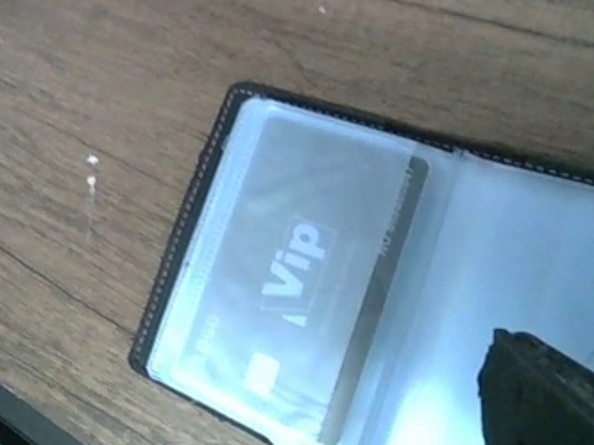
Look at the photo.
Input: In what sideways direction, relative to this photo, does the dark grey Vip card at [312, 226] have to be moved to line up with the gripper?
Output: Left
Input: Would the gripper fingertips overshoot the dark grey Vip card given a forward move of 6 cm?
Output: No
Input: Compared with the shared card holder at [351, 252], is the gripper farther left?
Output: Yes
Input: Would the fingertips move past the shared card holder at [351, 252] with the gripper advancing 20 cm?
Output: Yes
